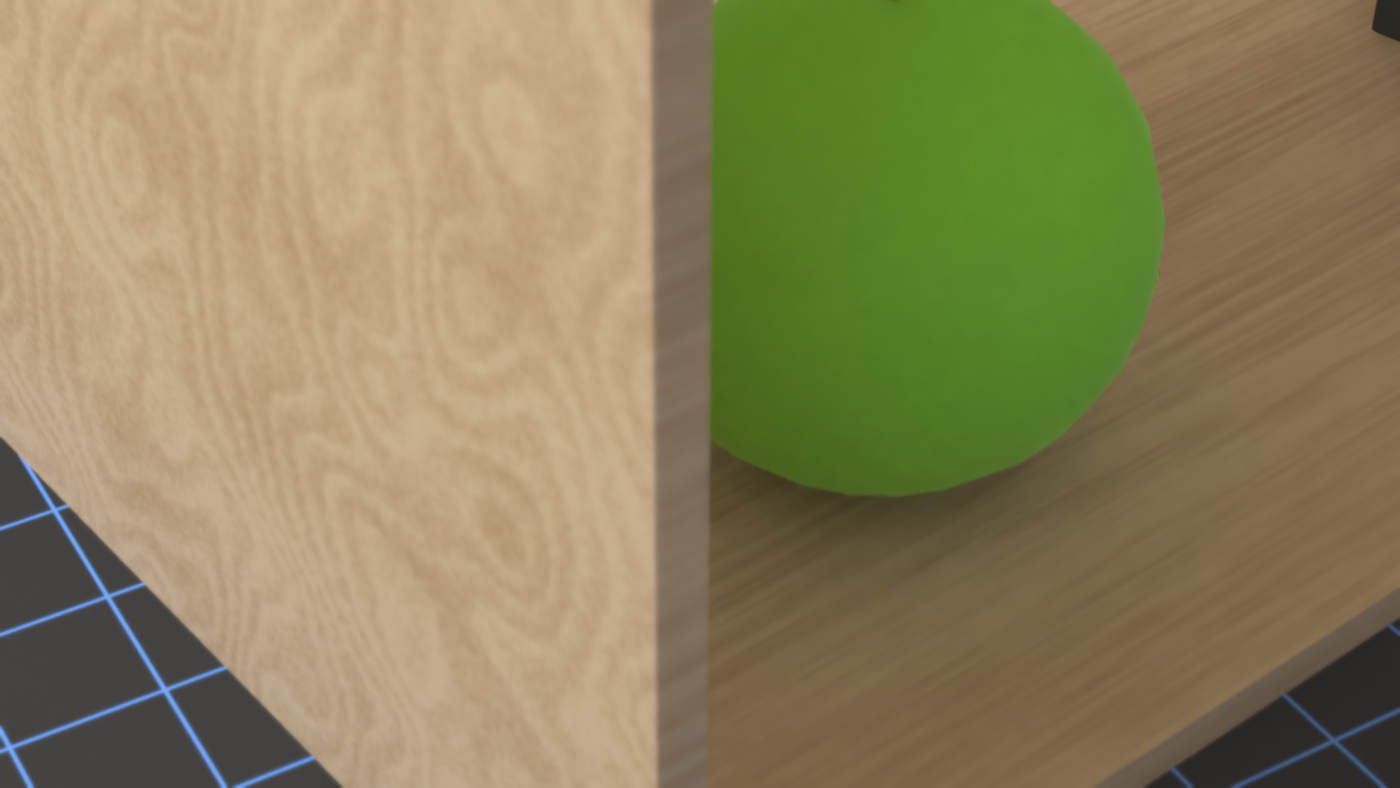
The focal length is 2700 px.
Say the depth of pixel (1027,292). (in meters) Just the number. 0.34
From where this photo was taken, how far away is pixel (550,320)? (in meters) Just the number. 0.26
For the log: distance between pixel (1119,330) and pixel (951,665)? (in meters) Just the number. 0.05
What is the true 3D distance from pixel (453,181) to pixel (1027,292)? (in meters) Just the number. 0.11
